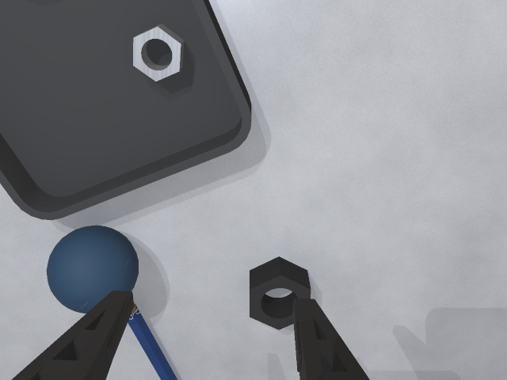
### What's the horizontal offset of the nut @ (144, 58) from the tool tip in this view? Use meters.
0.039 m to the left to line up with the nut @ (144, 58).

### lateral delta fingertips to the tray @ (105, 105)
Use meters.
It's 0.060 m to the left.

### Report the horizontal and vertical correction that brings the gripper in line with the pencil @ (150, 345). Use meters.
Shift it 0.053 m to the left and 0.122 m down.

